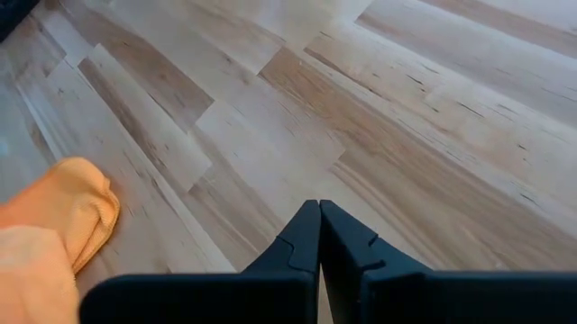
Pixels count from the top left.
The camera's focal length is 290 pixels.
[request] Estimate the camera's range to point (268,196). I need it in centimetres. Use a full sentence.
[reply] Looking through the camera, point (268,196) is about 23.7 cm away.
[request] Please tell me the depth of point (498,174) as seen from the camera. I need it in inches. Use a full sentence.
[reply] Measured from the camera, point (498,174) is 7.4 in away.
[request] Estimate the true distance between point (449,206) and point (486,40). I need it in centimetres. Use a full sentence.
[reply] The 3D distance between point (449,206) and point (486,40) comes to 13.1 cm.
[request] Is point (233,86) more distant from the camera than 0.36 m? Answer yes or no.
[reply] no
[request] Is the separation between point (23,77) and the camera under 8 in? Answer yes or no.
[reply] no
